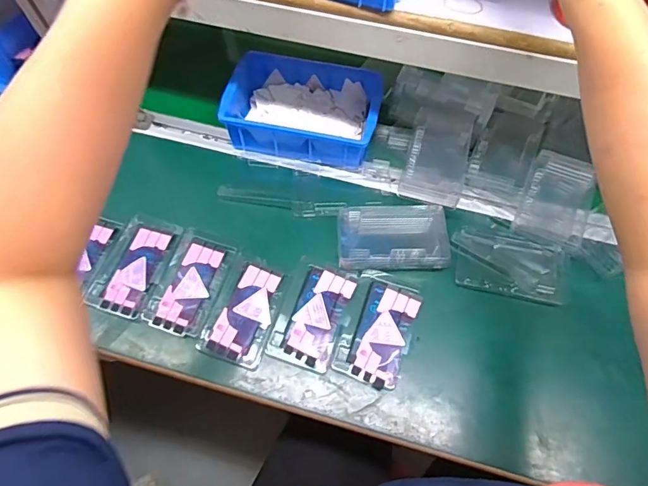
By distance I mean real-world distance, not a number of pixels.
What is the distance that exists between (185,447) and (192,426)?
49mm

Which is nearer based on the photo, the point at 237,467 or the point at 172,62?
the point at 172,62

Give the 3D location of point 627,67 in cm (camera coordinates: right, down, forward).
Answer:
(20.9, -12.1, 30.6)

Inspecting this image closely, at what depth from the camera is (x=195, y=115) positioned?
27.06 inches

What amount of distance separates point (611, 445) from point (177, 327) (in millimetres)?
510

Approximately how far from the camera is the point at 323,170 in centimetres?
60.5

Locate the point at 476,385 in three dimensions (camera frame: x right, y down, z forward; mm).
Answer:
(180, 169, 522)

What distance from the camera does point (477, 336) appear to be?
53.2 centimetres

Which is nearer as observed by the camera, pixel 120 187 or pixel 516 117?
pixel 516 117

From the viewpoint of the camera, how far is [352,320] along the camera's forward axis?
51.3 centimetres

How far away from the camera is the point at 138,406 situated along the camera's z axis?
0.99 m

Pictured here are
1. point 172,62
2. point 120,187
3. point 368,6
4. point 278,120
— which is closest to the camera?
point 368,6

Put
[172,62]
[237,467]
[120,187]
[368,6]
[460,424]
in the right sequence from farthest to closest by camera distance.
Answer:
[237,467], [172,62], [120,187], [460,424], [368,6]

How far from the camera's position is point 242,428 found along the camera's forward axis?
110.8cm

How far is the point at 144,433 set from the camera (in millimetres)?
1003

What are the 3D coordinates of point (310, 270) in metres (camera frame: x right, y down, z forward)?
(-0.017, 0.034, 0.540)

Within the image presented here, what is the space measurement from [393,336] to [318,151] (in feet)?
0.85

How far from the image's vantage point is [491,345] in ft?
1.75

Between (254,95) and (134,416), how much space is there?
759 millimetres

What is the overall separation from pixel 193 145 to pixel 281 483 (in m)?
0.49

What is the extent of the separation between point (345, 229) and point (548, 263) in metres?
0.25

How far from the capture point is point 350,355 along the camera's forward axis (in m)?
0.50

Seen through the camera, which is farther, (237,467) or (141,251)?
(237,467)
